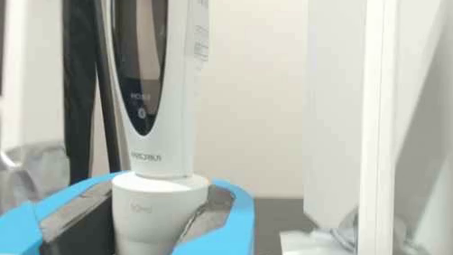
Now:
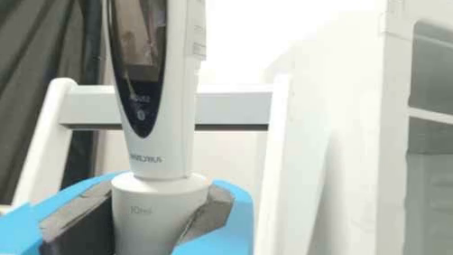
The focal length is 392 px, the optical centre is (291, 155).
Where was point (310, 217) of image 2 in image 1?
[410, 89]
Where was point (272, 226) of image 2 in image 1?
[386, 109]
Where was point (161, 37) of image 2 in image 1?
moved
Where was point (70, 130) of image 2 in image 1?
out of view
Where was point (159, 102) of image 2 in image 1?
moved
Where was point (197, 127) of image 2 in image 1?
out of view
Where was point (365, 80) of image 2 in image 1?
out of view
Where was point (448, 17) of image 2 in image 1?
out of view
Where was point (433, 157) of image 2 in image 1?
out of view
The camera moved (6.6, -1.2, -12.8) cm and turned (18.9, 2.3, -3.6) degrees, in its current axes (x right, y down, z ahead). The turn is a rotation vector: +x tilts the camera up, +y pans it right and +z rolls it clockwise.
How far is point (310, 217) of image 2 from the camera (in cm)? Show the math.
In image 1: (410, 89)
Lens distortion: small
Corrected for the turn = (410, 89) rotated by (-18.9, -2.3, 3.6) degrees = (393, 227)
Parallax in x = 393 − 310 = 83 px
Pixels from centre = 393 − 291 = 102 px
Depth = (focal length × move right − pixels from centre × move ahead) / parallax = (392 × 6.6 − 102 × (-12.8)) / 83 = (2587.2 − (-1305.6)) / 83 = 3892.8 / 83 = 46.9 cm
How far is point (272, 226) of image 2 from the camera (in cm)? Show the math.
In image 1: (386, 109)
Lens distortion: small
Corrected for the turn = (386, 109) rotated by (-18.9, -2.3, 3.6) degrees = (370, 245)
Parallax in x = 370 − 272 = 98 px
Pixels from centre = 370 − 291 = 79 px
Depth = (focal length × move right − pixels from centre × move ahead) / parallax = (392 × 6.6 − 79 × (-12.8)) / 98 = (2587.2 − (-1011.2)) / 98 = 3598.4 / 98 = 36.7 cm
